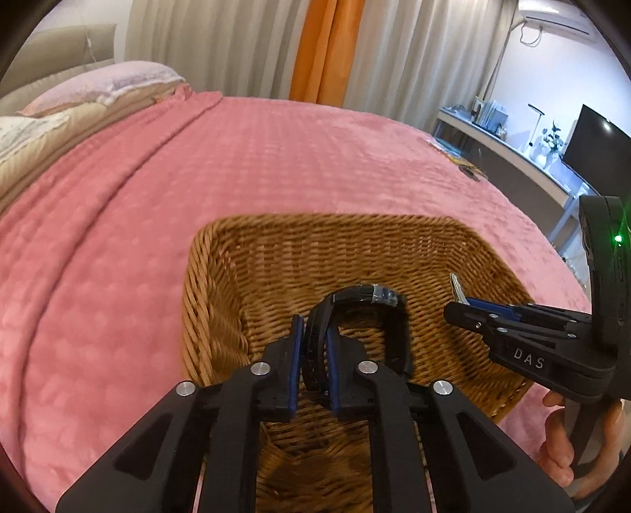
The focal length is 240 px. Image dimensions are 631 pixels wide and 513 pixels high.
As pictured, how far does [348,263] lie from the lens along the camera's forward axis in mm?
214

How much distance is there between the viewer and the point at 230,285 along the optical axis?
170mm

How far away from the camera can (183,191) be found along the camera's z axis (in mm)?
290

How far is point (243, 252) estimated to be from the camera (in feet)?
0.585

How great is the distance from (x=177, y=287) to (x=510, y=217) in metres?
0.764

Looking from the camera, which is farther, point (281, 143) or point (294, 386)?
point (281, 143)

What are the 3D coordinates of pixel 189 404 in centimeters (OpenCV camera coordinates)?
(-3.7, 4.2, 5.5)

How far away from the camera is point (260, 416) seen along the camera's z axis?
6.1 centimetres

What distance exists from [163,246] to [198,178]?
0.507 feet

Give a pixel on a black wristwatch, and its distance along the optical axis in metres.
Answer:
[367,296], 0.112 metres

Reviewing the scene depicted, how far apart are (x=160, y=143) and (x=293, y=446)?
0.550 meters

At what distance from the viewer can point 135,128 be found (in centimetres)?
44.4

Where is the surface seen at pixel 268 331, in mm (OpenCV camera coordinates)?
(-34, 52, 173)

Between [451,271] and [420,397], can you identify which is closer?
[420,397]

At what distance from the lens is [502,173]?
1.443m

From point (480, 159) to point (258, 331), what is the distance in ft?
7.764

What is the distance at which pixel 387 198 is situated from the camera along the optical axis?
14.80 inches

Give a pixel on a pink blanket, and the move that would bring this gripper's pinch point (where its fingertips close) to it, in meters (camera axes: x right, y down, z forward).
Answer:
(276, 166), offset (-0.065, -0.196, 0.257)

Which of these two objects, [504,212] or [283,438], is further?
[504,212]
